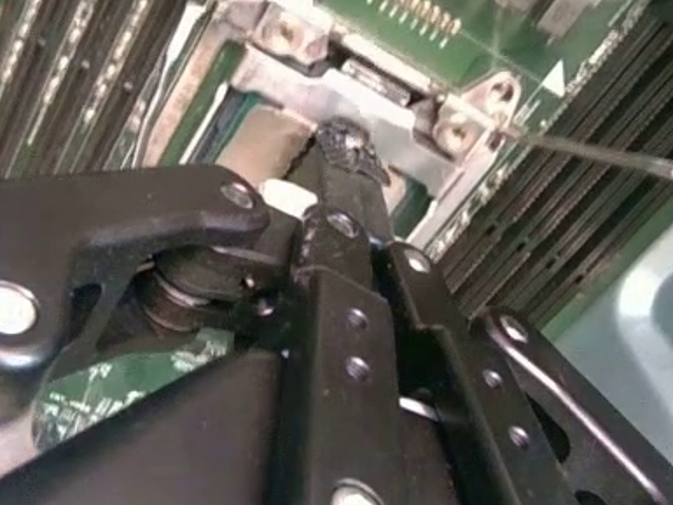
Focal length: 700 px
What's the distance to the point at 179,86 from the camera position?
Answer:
I'd say 154 millimeters.
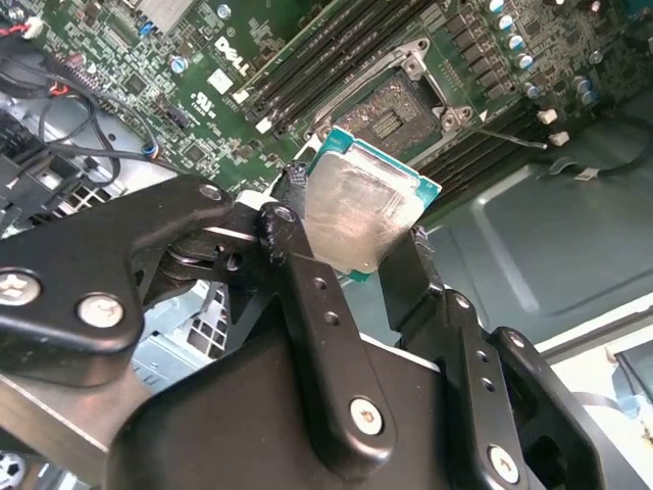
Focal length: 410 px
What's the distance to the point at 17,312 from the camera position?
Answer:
I'd say 54 millimeters.
